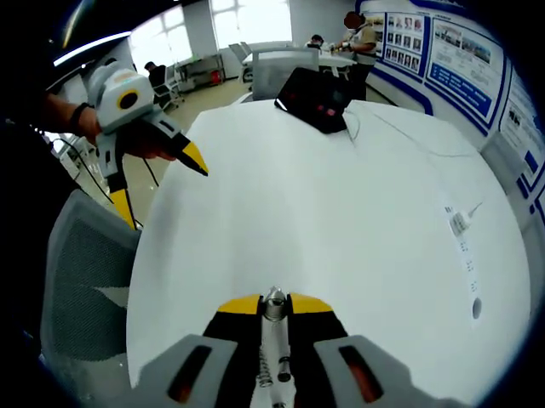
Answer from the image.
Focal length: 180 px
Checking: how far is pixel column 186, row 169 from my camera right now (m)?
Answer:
Approx. 0.337 m.
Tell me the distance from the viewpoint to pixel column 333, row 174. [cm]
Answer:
Approx. 29.7 cm.
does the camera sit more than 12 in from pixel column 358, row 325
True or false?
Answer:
False.
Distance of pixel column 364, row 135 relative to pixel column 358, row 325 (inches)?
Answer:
Approx. 15.5 in.
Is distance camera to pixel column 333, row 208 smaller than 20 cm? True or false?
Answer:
False.
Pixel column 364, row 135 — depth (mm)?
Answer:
Approx. 366 mm.
